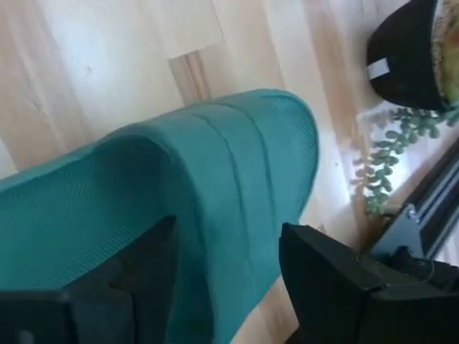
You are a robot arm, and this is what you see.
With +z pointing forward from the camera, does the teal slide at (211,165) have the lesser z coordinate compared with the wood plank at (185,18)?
yes

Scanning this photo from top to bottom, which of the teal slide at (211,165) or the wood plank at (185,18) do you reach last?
the teal slide

